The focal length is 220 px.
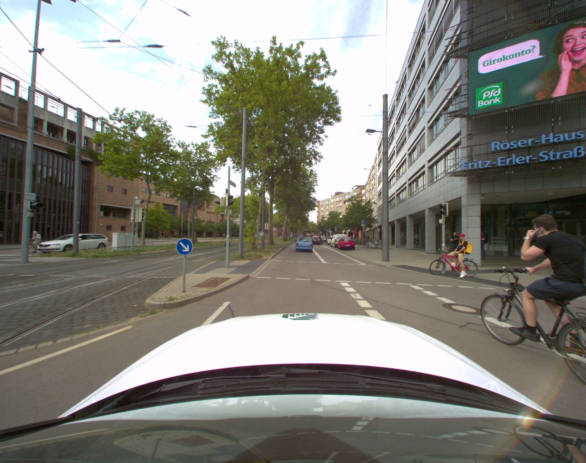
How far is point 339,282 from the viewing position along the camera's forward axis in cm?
747

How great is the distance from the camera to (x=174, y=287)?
581cm

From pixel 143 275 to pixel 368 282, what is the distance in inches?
335

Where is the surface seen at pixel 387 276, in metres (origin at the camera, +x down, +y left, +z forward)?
(1.87, -3.73, 9.06)

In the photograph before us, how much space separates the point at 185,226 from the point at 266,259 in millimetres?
67824

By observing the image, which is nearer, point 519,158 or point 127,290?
point 127,290

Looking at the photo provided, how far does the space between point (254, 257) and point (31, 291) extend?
8.82 metres

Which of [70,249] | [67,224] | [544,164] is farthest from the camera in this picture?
[67,224]

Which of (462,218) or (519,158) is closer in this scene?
(519,158)

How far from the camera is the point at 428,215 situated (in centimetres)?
1780

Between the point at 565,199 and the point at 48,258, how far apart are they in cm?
3228

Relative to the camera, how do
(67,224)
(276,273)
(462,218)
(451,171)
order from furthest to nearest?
(67,224)
(451,171)
(462,218)
(276,273)

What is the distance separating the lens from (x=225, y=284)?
641cm

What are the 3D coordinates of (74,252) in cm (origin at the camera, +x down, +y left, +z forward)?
(160, 1606, 1580)

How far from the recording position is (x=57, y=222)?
29.2 meters

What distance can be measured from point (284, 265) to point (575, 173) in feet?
46.4

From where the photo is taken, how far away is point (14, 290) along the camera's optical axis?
623 cm

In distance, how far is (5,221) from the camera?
2404 cm

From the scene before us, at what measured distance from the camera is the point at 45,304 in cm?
490

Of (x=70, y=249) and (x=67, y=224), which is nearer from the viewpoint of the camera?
(x=70, y=249)

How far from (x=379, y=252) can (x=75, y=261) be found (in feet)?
70.6

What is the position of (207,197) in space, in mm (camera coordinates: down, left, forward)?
(-5442, 15225, 37117)

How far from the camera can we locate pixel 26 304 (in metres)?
4.90
